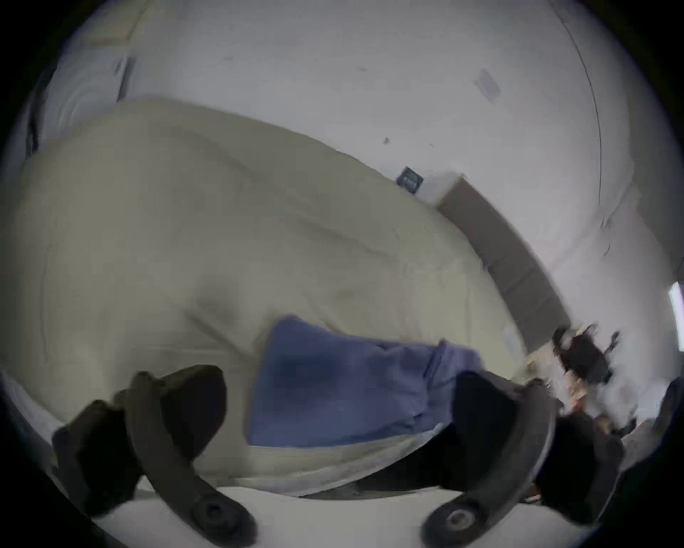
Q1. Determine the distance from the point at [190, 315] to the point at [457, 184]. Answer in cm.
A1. 156 cm

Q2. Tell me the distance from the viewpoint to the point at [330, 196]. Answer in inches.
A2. 18 in

